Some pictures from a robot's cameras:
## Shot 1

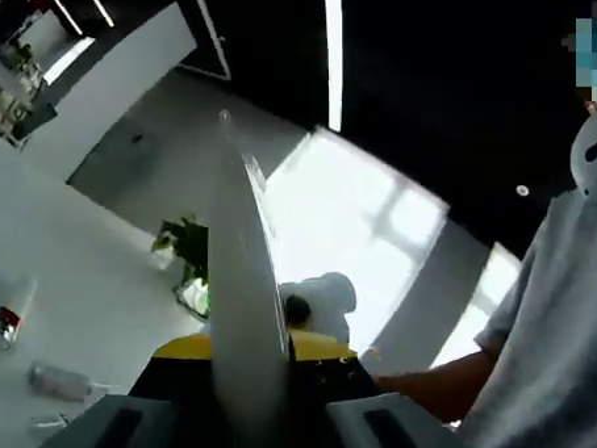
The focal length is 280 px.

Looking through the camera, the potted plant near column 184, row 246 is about 1.1 m away.
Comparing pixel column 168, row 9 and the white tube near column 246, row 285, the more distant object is pixel column 168, row 9.
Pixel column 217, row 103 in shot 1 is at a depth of 3.1 m.
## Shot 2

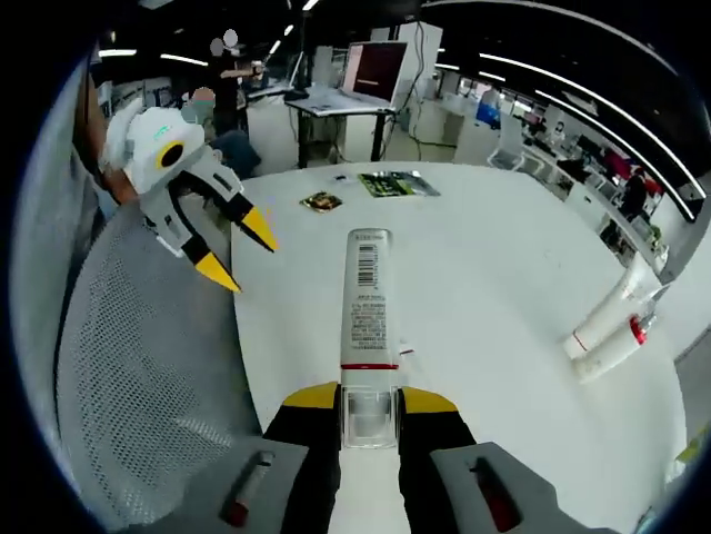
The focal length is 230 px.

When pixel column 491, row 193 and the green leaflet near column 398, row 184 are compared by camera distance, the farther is pixel column 491, row 193.
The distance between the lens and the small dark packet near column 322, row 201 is 0.4 m.
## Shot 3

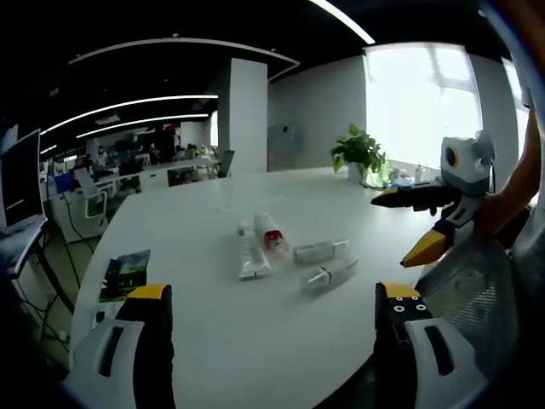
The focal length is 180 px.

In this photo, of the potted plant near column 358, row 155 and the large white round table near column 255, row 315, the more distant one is the potted plant.
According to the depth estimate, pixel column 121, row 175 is 1.7 m from the camera.
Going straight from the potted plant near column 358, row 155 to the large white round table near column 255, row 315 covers 1.1 m.
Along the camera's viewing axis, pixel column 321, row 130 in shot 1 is 3.0 m out.
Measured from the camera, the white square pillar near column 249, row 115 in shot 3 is 2.8 m away.
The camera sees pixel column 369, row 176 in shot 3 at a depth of 1.0 m.
